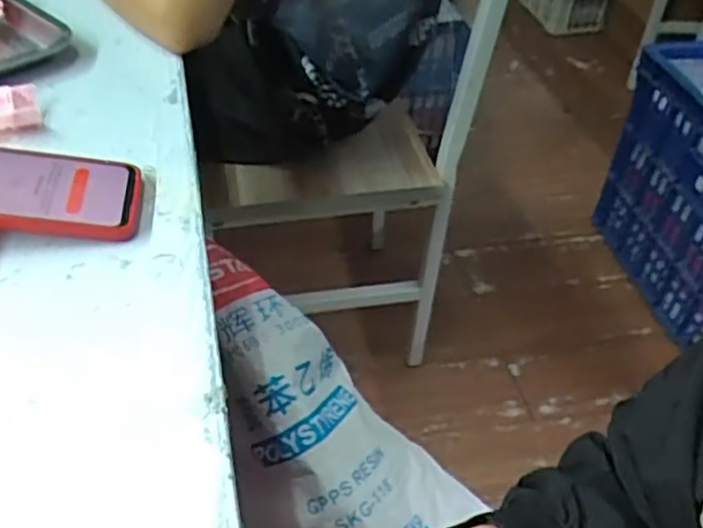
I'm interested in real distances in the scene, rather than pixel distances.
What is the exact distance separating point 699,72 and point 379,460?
35.45 inches

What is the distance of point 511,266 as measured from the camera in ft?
4.74

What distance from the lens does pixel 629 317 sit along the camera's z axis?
55.03 inches

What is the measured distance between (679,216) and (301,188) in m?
0.73

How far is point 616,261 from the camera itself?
1.49 meters

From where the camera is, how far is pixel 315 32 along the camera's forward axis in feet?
2.79

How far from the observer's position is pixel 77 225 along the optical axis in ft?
1.41

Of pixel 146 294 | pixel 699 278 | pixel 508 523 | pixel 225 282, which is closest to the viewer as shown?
pixel 508 523

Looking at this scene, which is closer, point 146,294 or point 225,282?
point 146,294

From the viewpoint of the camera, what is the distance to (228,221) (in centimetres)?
98.9

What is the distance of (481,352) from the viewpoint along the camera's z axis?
4.348 ft

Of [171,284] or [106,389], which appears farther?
[171,284]

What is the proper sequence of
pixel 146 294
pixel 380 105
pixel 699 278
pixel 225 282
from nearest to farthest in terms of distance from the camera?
pixel 146 294, pixel 225 282, pixel 380 105, pixel 699 278

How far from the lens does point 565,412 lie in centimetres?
124.3

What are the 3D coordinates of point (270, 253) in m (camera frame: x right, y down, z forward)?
(-0.169, -0.021, 1.440)

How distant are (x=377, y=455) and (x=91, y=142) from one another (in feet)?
1.70

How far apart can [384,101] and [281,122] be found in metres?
0.14

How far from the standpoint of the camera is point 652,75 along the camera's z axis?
51.15 inches

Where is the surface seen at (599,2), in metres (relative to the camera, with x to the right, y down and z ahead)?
(0.639, -0.679, 1.886)

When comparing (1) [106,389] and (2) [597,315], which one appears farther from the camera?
(2) [597,315]

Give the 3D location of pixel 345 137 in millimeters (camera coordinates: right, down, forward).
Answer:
(-10, -179, 994)

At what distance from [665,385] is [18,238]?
37.8 cm

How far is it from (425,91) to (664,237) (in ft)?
1.70
